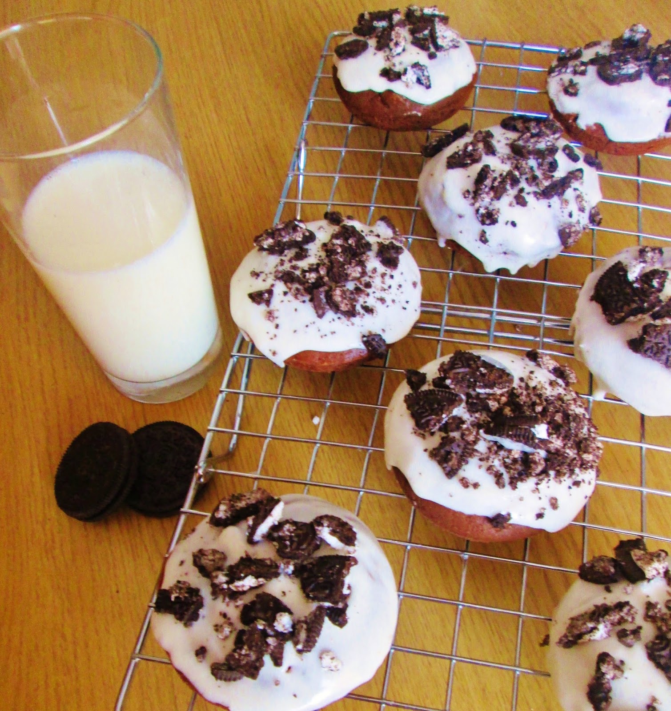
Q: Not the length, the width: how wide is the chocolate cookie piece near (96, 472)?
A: Around 4 centimeters across.
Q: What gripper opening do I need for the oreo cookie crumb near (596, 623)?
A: 1 centimeter
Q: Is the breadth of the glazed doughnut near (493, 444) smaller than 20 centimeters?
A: yes
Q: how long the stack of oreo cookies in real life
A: It's about 6 centimeters long.
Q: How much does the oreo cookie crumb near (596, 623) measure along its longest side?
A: I'd say 3 centimeters.
